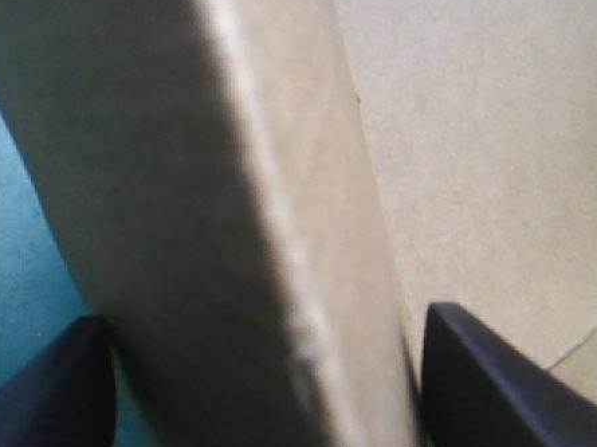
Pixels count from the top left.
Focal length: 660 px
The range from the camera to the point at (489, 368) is 9.4 cm.
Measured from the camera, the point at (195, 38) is 7.7 cm away.
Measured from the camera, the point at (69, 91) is 9.2 cm away.
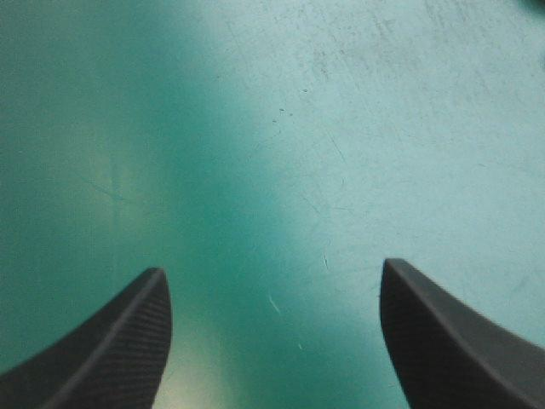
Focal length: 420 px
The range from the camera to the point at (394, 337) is 10.9 cm.
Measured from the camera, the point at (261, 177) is 38.0 cm away.
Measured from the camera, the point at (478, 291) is 31.9 cm away.
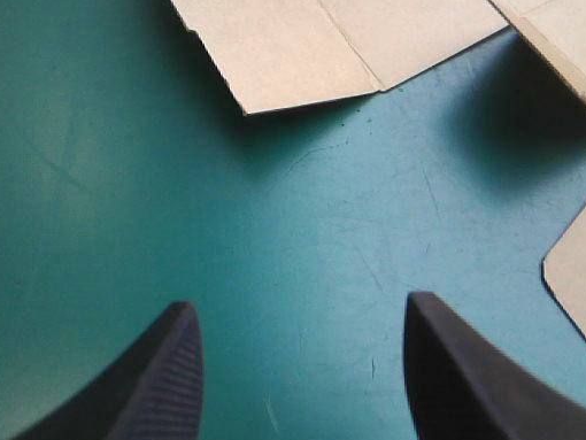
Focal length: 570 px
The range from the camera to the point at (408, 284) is 30.1 cm.
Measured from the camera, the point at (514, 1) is 35.8 cm away.
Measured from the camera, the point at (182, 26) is 36.5 cm away.
